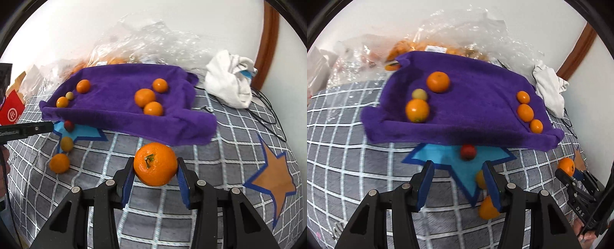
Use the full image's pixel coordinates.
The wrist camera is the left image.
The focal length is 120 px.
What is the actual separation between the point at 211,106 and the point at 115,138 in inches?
7.70

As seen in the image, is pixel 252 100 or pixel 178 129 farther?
pixel 252 100

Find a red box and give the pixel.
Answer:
[11, 113]

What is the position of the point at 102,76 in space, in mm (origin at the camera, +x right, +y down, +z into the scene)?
(-165, -169, 312)

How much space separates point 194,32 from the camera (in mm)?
310

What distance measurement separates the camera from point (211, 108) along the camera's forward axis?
8.66 inches

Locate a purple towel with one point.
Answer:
[119, 111]

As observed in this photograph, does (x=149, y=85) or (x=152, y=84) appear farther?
(x=149, y=85)

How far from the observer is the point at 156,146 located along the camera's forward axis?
10.7cm

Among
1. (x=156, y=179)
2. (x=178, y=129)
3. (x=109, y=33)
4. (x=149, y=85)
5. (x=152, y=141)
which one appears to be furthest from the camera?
(x=109, y=33)

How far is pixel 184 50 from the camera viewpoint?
1.060 feet

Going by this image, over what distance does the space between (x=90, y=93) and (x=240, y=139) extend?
355 mm

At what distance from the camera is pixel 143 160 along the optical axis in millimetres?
99

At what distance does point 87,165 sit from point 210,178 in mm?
180

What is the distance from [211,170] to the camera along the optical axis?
0.148 m

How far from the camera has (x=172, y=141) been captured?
0.174 m

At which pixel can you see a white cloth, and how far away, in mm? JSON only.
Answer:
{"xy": [230, 82], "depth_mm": 200}

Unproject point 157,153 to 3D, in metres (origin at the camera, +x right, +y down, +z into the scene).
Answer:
(0.001, 0.020, 0.102)

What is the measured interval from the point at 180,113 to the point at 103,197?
13.9 cm

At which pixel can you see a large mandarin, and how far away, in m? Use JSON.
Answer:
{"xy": [155, 163], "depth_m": 0.096}

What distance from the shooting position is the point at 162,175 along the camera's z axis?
0.308ft
